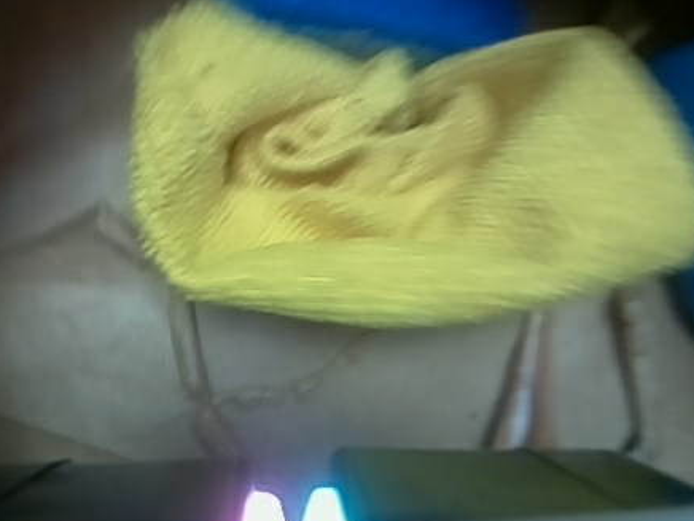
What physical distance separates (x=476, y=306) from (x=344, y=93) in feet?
0.165

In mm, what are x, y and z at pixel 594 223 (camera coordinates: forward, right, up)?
(89, 40, 6)

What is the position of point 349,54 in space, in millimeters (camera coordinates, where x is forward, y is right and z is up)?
(109, 1, 41)

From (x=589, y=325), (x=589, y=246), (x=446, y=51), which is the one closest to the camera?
(x=589, y=246)

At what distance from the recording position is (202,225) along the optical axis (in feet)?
0.338

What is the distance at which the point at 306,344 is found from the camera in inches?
5.20

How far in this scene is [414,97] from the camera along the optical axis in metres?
0.113

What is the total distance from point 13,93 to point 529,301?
4.54 inches

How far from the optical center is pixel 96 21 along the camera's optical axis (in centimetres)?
11.2

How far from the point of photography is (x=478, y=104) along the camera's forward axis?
110 millimetres

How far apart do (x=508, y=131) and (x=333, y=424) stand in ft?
0.260

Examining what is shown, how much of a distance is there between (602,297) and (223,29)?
11.8 centimetres

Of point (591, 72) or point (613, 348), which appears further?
point (613, 348)

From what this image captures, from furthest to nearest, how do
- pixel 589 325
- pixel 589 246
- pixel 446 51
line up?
pixel 589 325 > pixel 446 51 > pixel 589 246

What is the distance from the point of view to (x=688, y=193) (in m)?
0.090

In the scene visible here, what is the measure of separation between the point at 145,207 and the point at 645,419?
14.4 cm

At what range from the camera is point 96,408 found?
0.387ft

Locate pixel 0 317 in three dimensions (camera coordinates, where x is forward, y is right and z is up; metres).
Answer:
(0.114, -0.082, -0.013)

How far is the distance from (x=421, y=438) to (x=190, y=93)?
3.96 inches

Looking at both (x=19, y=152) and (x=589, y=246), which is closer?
(x=589, y=246)

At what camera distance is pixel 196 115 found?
0.297 ft

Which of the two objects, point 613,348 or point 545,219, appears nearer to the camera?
point 545,219

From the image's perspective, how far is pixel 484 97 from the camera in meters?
0.109
